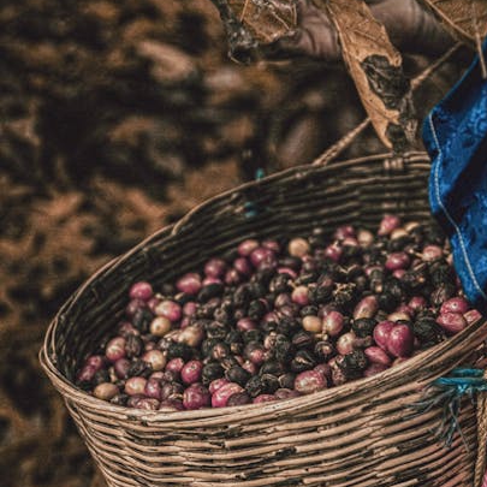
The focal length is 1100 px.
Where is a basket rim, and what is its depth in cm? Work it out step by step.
Position in the image: (262, 408)
Endpoints: (42, 364), (482, 318)
Span in pixels = sqrt((482 - 42)**2 + (364 - 318)**2) = 442 px
Real span ~ 28.0 cm
Depth = focal length * real span / span in pixels = 1100 * 28.0 / 442 = 69.7 cm
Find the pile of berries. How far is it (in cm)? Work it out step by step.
Position in the image: (283, 320)
Endpoints: (77, 374), (456, 277)
Span in pixels = sqrt((456 - 77)**2 + (374 - 277)**2) = 391 px
Real span ~ 31.3 cm
Depth = focal length * real span / span in pixels = 1100 * 31.3 / 391 = 88.1 cm
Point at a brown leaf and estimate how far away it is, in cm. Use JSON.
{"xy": [368, 59], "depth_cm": 78.9}
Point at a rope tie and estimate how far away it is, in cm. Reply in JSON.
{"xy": [485, 410], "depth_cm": 72.8}
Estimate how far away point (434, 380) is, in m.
0.693
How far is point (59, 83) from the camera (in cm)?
107.0
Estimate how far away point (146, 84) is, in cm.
109.8
